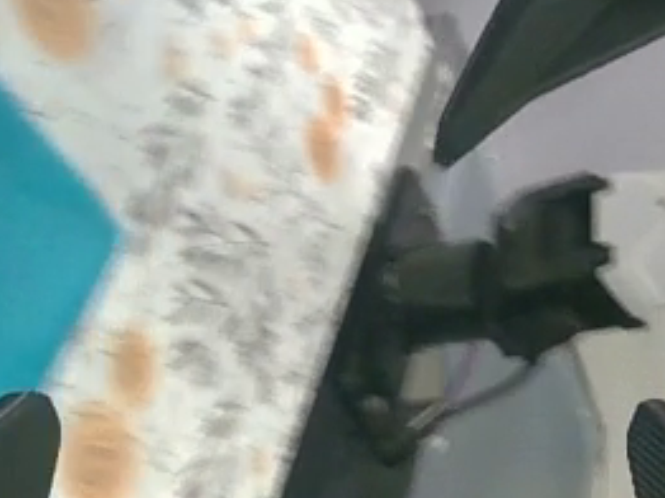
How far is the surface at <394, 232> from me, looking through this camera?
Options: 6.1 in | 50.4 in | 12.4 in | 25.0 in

25.0 in

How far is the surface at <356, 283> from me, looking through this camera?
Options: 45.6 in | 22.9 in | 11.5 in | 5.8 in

22.9 in

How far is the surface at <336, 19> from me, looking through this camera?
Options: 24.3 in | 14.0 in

24.3 in

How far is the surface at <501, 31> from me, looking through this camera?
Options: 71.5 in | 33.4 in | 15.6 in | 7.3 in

7.3 in

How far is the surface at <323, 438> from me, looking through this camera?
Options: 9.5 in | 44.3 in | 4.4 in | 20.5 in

20.5 in

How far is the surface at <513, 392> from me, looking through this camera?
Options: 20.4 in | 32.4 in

32.4 in

